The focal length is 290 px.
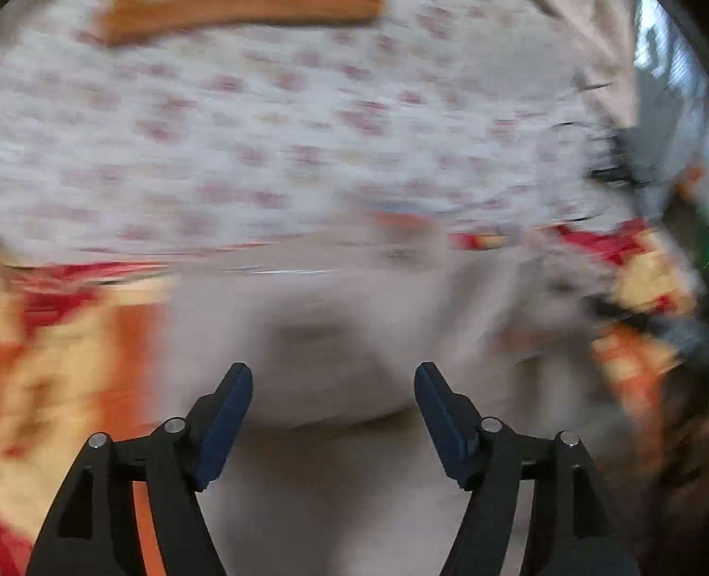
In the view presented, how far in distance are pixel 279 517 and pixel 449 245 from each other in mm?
316

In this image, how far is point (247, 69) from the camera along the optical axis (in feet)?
0.894

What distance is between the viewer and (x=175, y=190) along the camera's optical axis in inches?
11.20

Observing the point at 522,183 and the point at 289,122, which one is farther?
the point at 522,183

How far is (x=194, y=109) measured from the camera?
0.268 meters

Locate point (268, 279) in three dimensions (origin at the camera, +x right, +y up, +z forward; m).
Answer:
(-0.086, 0.009, 0.281)

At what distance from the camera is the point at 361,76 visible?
0.325m

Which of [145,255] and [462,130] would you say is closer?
[145,255]

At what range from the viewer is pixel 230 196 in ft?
1.012

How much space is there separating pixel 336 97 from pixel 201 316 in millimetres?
313

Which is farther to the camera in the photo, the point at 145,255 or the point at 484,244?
the point at 484,244

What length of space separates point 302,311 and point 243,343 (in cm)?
6.1

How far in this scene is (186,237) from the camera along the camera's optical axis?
1.013 feet

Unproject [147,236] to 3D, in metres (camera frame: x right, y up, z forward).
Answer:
(-0.256, 0.066, 0.291)

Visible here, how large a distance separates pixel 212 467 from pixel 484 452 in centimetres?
7.9

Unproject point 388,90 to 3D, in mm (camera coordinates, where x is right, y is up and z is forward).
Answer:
(54, 283, 344)

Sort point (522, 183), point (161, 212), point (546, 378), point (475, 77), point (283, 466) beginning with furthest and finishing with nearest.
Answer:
point (522, 183)
point (475, 77)
point (161, 212)
point (546, 378)
point (283, 466)

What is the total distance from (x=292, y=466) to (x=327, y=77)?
425mm

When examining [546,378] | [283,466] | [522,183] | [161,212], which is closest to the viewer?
[283,466]

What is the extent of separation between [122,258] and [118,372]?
7.08 inches

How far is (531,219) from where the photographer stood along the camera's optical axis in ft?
1.511

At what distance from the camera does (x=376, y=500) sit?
15.0cm

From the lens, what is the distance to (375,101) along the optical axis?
34.0cm
